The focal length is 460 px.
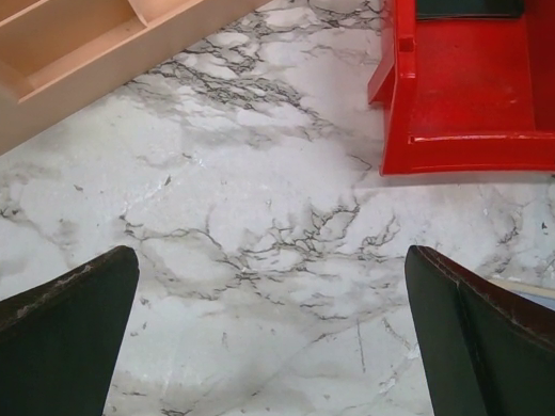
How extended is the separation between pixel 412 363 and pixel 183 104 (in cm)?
21.6

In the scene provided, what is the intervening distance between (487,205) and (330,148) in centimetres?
10.7

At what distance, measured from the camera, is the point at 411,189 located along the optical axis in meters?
0.291

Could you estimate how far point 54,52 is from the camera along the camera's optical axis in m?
0.278

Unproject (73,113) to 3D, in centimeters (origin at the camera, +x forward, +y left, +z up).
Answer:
(29.6, 12.9, 6.0)

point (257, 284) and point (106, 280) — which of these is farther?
point (257, 284)

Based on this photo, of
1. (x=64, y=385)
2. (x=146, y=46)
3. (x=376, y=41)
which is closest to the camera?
(x=64, y=385)

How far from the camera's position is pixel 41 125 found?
0.287 meters

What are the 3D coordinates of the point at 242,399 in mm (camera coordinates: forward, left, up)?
(280, 21, -115)

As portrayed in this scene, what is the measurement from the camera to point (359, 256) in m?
0.287

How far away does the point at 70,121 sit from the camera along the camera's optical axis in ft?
0.969

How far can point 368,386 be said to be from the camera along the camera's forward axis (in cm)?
28.1

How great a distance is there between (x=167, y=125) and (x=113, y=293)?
0.183m

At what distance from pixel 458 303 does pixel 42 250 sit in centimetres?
26.1

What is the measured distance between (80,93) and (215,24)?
0.092m

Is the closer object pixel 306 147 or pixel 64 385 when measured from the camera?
pixel 64 385

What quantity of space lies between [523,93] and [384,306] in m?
0.167

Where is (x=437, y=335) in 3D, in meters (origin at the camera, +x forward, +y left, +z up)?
(0.119, -0.042, -0.033)

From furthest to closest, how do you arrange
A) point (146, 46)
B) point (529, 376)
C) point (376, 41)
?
point (376, 41) > point (146, 46) > point (529, 376)

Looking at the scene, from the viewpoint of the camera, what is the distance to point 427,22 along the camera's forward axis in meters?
0.299

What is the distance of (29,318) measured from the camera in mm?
89

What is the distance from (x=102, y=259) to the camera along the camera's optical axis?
0.128 meters

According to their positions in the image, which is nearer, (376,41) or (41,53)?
(41,53)
